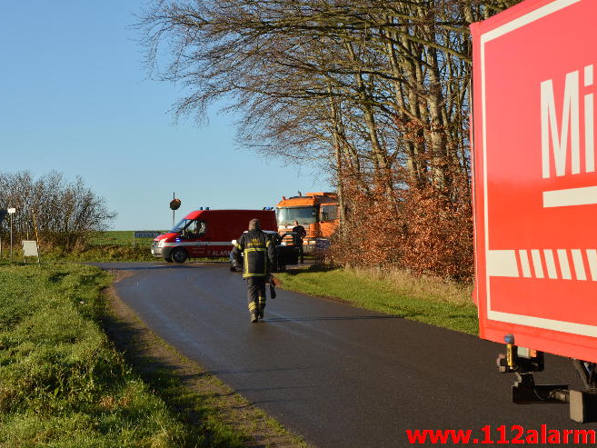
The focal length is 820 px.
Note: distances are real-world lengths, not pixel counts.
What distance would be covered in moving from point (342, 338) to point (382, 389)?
145 inches

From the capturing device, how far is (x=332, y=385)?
8265 mm

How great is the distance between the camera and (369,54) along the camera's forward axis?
73.9 ft

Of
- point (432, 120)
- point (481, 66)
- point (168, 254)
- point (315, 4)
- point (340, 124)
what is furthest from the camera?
point (168, 254)

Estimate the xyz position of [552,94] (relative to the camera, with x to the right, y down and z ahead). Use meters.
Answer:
(1.52, -0.78, 4.91)

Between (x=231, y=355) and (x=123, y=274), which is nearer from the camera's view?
(x=231, y=355)

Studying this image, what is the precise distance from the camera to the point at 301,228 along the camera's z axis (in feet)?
106

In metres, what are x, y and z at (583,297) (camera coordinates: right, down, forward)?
(1.61, 0.41, 4.60)

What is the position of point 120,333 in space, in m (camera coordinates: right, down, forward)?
(-2.79, 1.71, 12.80)

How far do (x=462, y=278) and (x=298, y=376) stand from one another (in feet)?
33.0

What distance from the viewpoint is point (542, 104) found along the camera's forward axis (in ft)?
16.4

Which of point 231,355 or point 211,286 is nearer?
point 231,355

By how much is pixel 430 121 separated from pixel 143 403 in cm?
1373

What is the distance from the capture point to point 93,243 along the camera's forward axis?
46620 mm

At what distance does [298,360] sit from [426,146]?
34.4ft

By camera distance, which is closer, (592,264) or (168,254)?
(592,264)

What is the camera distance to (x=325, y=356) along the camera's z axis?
10140 mm

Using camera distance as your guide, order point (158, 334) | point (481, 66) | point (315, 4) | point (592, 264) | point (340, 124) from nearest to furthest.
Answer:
point (592, 264), point (481, 66), point (158, 334), point (315, 4), point (340, 124)

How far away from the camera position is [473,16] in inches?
670

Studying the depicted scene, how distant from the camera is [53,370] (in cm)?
852

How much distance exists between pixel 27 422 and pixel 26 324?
7500 millimetres

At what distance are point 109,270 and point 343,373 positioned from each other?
2327 centimetres

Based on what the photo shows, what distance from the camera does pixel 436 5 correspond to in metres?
15.4
